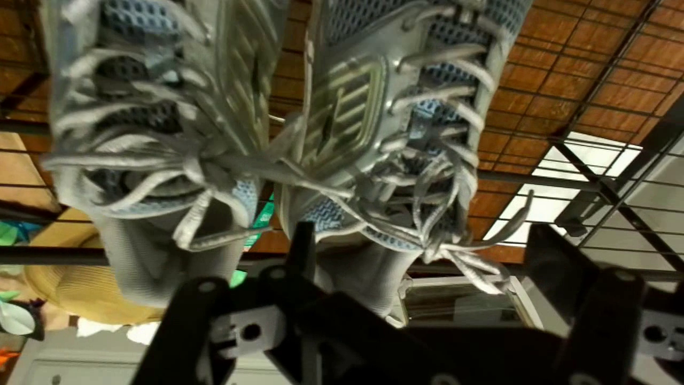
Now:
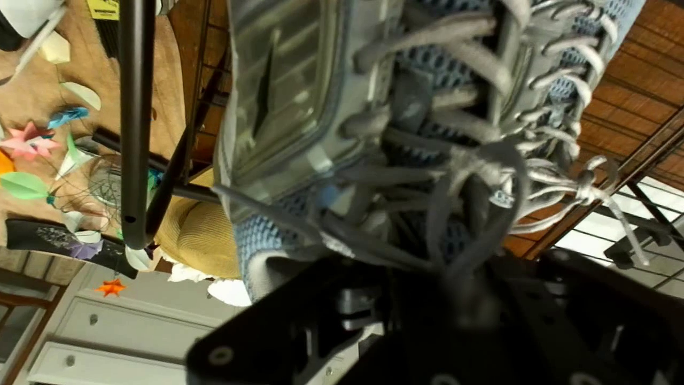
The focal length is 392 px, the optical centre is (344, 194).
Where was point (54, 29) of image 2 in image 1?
out of view
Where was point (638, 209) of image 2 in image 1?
[571, 173]
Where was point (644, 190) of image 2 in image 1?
[574, 150]
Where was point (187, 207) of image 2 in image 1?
hidden
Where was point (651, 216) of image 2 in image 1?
[583, 177]
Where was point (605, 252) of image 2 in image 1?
[556, 220]
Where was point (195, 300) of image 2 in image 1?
hidden
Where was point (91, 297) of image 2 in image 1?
[54, 358]
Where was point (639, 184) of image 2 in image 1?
[567, 143]
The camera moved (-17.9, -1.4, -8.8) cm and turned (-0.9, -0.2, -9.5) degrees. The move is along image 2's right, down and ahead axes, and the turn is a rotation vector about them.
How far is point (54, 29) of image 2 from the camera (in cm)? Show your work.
In image 1: out of view, so can't triangulate
Depth ≈ 54.4 cm
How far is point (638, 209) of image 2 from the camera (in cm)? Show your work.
In image 1: (571, 173)
Lens distortion: small
Without the rotation = (571, 173) rotated by (0.9, 0.2, 9.5) degrees = (574, 205)
Parallax in x = 574 − 638 = -64 px
Pixels from centre = 574 − 344 = 230 px
Depth = (focal length × move right − pixels from centre × move ahead) / parallax = (392 × (-17.9) − 230 × (-8.8)) / (-64) = (-7016.8 − (-2024)) / (-64) = -4992.8 / (-64) = 78.0 cm
